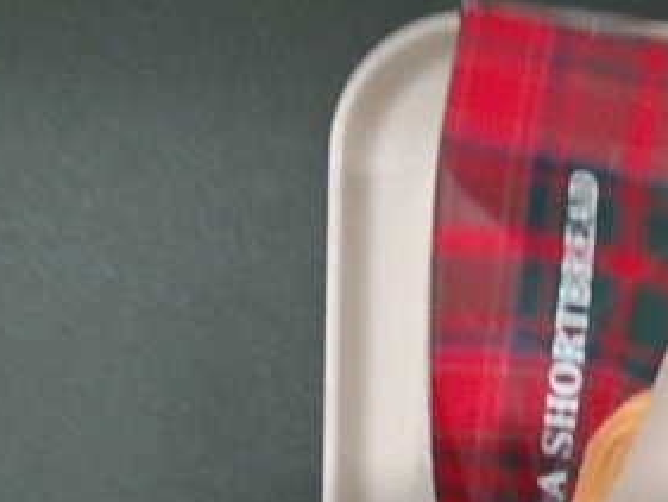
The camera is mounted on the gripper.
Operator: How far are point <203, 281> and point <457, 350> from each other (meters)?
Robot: Best guess: 0.121 m.
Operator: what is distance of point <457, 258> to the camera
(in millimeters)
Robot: It's roughly 118 mm from the lens.
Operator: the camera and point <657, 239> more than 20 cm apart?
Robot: No.
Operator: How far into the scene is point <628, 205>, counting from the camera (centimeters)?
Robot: 11.6 cm or so.
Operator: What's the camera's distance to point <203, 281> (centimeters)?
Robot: The camera is 22.8 cm from point <203, 281>.
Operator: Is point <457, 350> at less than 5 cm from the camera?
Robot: No.
